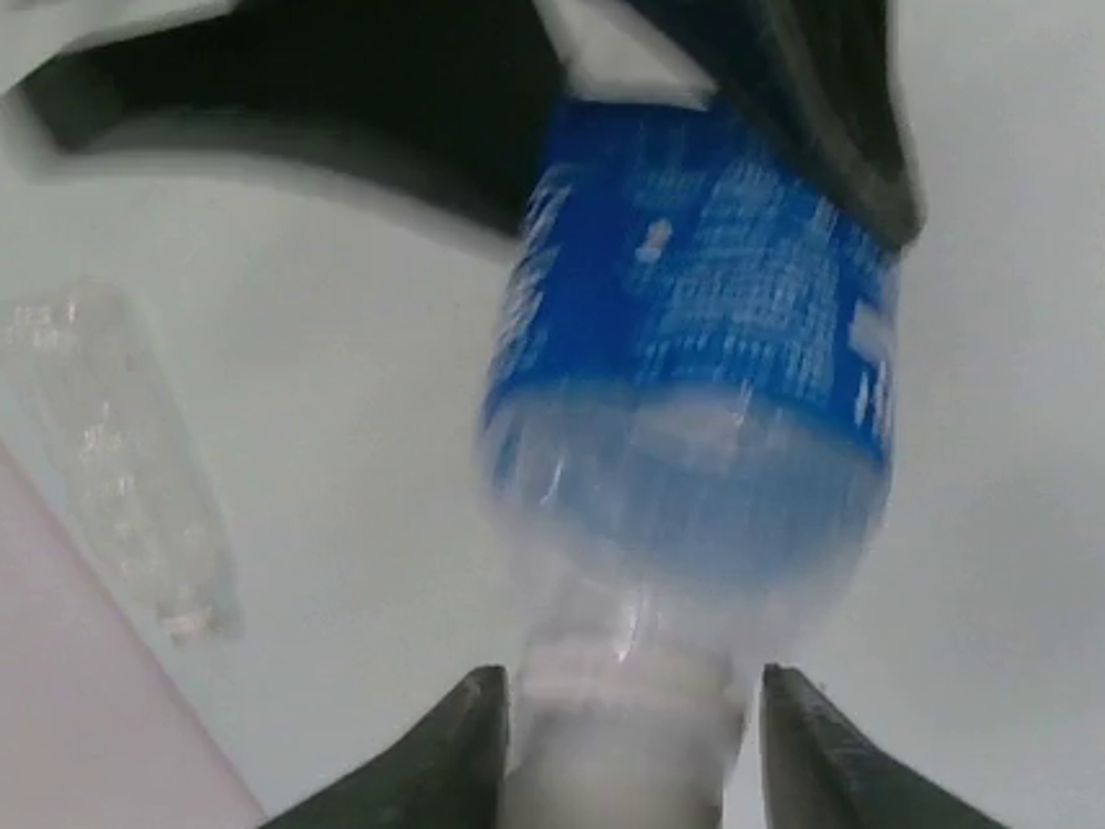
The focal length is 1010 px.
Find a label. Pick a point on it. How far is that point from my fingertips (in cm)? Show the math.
Where the fingertips would meet: at (636, 675), depth ≈ 14.9 cm
Label: at (682, 264), depth ≈ 14.9 cm
Forward = object depth - fingertip depth = 14.9 - 14.9 = 0.0 cm
Right of the fingertips ≈ 0.7 cm
Down from the fingertips ≈ -6.0 cm
Straight-line distance = sqrt(forward^2 + right^2 + down^2) = sqrt(0.0^2 + 0.7^2 + (-6.0)^2) = 6.0 cm
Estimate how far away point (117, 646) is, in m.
0.690
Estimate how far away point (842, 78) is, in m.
0.153
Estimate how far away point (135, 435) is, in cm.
55.1
